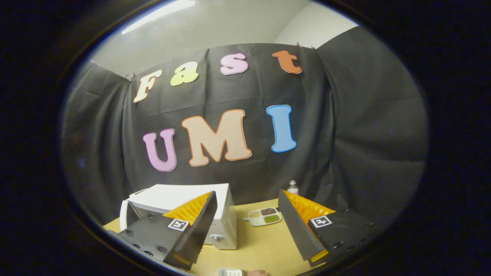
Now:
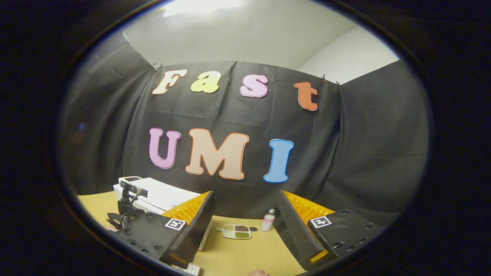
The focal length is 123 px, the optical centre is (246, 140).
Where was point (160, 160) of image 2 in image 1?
[162, 163]
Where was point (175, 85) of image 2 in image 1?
[154, 86]
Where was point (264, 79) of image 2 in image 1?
[242, 56]
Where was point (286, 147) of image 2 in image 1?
[284, 111]
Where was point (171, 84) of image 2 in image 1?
[150, 87]
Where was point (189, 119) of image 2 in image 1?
[178, 112]
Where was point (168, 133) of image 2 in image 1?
[162, 133]
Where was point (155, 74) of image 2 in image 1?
[131, 84]
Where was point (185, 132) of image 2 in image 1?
[178, 125]
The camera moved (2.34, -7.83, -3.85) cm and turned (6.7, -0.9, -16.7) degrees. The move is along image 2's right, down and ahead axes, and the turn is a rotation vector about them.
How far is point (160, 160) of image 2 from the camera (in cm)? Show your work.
Same point in image 1: (162, 163)
Lens distortion: too large to triangulate
Depth by eye ≈ 69.2 cm
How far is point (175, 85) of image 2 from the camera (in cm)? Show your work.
Same point in image 1: (154, 86)
Lens distortion: too large to triangulate
Depth by eye ≈ 75.5 cm
